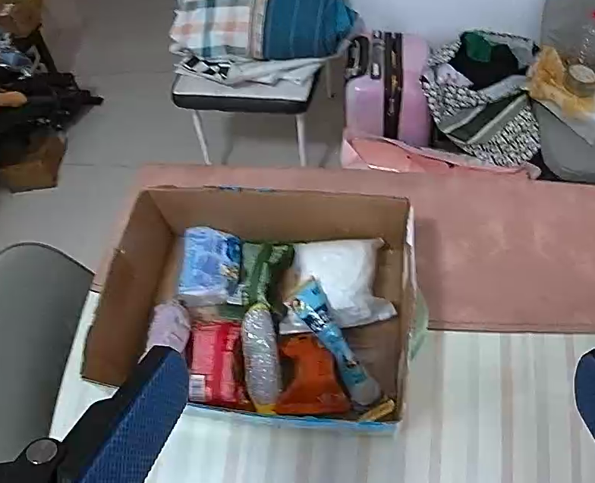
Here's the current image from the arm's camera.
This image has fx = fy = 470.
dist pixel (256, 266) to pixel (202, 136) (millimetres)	1042
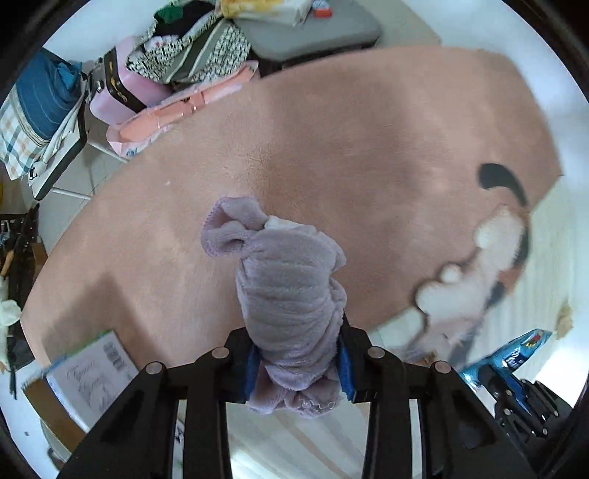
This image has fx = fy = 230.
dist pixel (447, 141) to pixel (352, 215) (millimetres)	130
